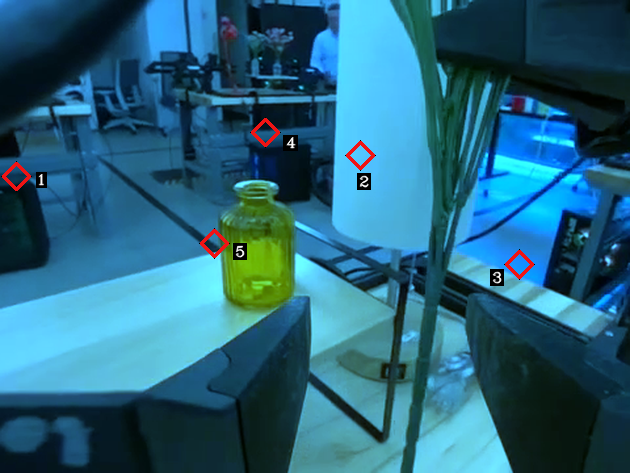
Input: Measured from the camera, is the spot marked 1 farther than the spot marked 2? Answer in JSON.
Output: {"result": true}
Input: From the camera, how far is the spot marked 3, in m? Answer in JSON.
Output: {"result_m": 2.57}
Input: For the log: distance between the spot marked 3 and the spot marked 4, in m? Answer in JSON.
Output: {"result_m": 2.21}
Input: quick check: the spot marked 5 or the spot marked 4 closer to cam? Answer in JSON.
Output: {"result": "spot marked 5"}
